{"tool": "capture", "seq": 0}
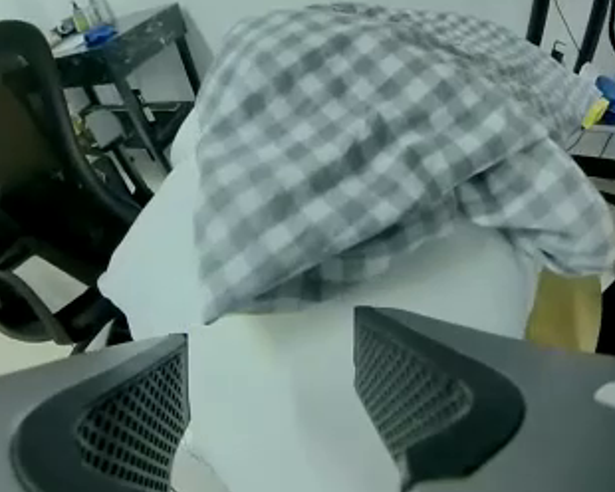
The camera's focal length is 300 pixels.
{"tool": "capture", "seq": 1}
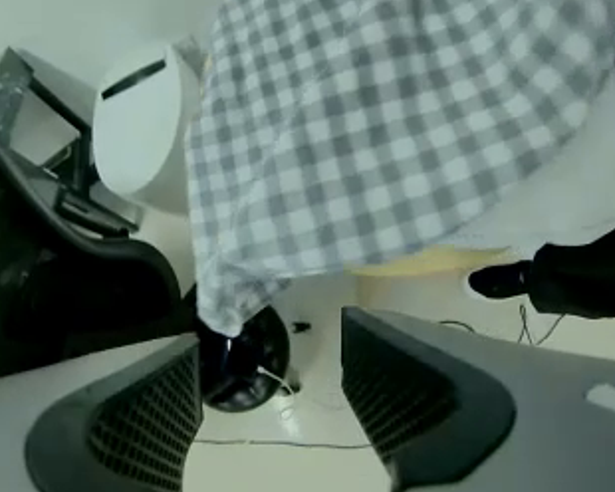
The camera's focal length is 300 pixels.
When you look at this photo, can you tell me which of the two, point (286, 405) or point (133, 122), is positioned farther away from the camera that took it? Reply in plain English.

The farther one is point (286, 405).

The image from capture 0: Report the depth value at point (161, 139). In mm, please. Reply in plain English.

The depth is 1172 millimetres.

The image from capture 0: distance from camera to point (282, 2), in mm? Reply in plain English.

Depth: 912 millimetres.

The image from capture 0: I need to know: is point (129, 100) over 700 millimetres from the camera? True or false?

true

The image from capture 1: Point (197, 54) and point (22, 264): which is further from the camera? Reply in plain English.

The farther one is point (197, 54).

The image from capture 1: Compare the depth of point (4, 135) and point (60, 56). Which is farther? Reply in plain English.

Point (60, 56) is further.

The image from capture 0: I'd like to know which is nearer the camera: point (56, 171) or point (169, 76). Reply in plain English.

Point (56, 171) is closest.

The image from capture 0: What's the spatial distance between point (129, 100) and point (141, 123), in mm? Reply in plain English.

approx 118 millimetres

